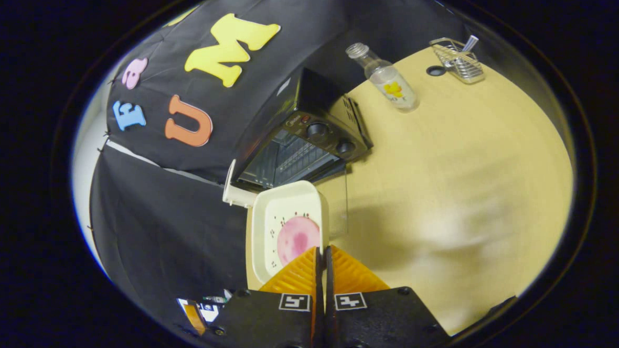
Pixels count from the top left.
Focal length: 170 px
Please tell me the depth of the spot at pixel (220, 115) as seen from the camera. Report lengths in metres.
0.643 metres
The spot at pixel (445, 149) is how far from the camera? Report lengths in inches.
8.4 inches
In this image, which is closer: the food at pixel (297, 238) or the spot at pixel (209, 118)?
the food at pixel (297, 238)
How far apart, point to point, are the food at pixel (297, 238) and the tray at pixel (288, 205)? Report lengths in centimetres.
5.4 centimetres
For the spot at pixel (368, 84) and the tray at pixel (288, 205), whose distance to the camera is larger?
the spot at pixel (368, 84)
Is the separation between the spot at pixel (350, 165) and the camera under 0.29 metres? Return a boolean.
false
